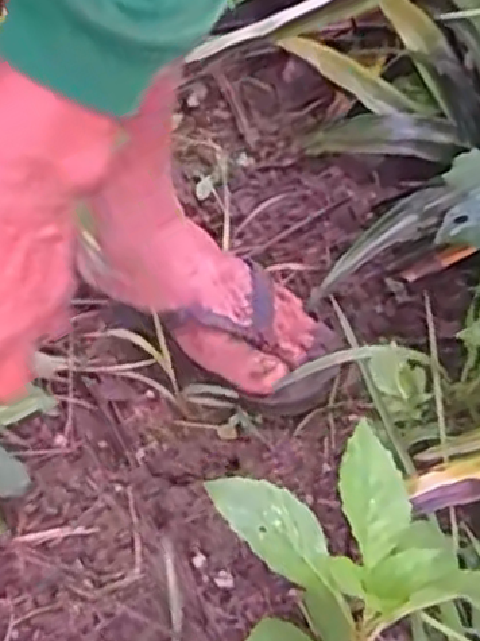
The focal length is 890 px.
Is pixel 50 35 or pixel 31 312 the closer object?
pixel 50 35

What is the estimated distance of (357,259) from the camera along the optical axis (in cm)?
75.6

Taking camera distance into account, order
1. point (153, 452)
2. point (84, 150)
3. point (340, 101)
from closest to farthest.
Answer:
point (84, 150) < point (153, 452) < point (340, 101)

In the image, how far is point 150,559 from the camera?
517 mm

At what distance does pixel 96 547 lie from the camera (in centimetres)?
52.4

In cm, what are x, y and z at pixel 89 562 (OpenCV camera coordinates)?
(-9.0, 14.4, 51.7)

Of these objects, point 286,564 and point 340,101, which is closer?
point 286,564

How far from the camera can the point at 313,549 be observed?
1.247 ft

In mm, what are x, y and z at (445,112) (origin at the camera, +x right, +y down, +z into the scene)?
(200, -202, 892)

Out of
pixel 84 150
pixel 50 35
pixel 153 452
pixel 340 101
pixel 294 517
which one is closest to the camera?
pixel 50 35

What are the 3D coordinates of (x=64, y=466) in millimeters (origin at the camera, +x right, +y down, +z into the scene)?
(-120, 100, 594)

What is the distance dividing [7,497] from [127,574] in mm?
105

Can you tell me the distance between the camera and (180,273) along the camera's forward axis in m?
0.641

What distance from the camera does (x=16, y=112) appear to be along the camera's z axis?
1.062 feet

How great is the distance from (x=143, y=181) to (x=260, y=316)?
0.131 m

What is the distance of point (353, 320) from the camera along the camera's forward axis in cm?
74.0

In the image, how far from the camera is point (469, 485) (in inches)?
18.65

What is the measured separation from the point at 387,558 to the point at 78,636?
0.664 ft

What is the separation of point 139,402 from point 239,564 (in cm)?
16.6

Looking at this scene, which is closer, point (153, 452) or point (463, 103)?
point (153, 452)

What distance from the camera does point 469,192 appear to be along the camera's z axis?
60.2 centimetres

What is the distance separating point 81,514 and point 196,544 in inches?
3.01

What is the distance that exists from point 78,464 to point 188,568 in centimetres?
12.3
